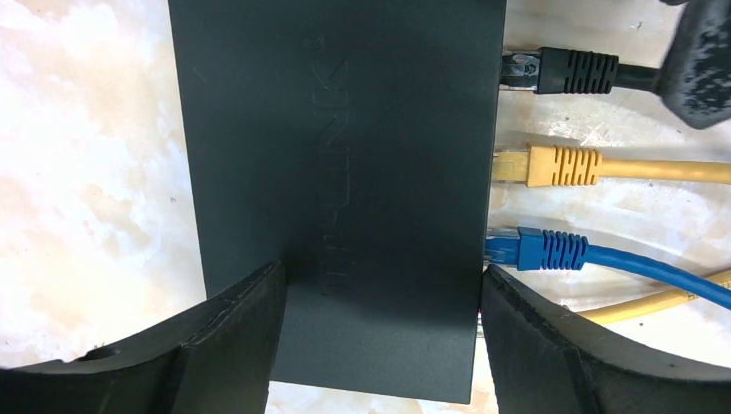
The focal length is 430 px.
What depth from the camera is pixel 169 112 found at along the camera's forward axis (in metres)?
0.171

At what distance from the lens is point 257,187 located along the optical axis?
0.472 ft

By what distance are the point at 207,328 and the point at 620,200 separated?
5.41 inches

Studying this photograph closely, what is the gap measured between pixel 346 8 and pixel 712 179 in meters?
0.119

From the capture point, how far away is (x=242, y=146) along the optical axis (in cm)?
14.1

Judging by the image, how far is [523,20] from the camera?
5.42 inches

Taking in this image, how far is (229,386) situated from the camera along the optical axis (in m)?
0.098

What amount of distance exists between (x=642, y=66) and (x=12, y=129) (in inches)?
9.44

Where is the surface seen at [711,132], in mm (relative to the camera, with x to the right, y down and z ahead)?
(112, -24, 135)

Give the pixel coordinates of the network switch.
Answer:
[348,130]

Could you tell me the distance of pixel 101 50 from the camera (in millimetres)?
169

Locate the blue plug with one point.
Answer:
(538, 250)

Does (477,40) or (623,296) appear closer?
(477,40)

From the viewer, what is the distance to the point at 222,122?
14.0 cm

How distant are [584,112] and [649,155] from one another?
0.026 meters

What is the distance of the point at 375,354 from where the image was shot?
0.504 feet

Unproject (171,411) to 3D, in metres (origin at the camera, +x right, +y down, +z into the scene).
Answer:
(-0.033, 0.034, 0.072)

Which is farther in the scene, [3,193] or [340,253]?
[3,193]

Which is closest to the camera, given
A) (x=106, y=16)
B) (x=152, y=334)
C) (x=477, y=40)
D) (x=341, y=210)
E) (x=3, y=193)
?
(x=152, y=334)
